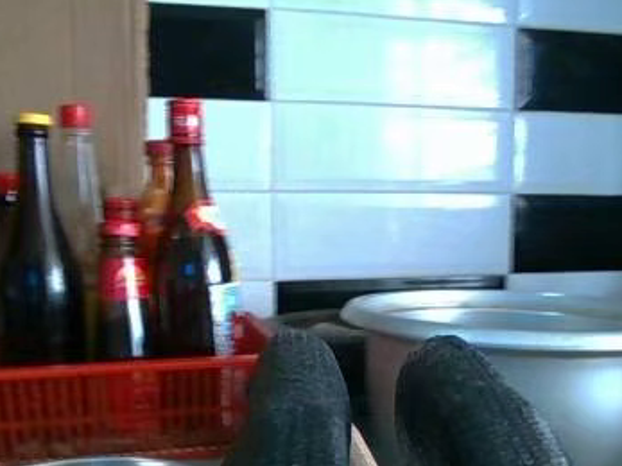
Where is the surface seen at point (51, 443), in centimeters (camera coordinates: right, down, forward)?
(-18.8, 15.2, 51.4)

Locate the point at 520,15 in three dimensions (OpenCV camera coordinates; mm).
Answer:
(239, -247, 855)

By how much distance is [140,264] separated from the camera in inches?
22.07

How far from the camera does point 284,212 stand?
0.798 metres

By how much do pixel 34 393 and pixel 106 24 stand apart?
387mm

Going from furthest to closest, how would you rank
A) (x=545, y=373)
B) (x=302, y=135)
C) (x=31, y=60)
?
(x=302, y=135) → (x=31, y=60) → (x=545, y=373)

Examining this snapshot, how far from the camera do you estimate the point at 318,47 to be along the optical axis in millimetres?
799

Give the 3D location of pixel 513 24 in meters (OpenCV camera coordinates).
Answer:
(0.230, -0.236, 0.853)

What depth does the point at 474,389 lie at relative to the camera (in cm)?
7.8

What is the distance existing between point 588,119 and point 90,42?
0.568m

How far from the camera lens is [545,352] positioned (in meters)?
0.412

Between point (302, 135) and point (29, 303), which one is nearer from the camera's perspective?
point (29, 303)

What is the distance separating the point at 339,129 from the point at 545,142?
0.251 metres

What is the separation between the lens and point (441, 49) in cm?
83.4

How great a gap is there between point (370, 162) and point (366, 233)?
0.260 ft

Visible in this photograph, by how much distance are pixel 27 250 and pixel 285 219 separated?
0.311 meters

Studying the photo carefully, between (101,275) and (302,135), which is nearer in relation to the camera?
(101,275)

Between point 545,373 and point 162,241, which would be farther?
point 162,241

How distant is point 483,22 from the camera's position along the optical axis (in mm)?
844

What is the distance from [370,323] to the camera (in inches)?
18.80

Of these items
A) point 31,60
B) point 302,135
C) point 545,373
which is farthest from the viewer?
point 302,135

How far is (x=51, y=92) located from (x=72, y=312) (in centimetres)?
25.7

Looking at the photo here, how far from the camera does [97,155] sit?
71.9cm
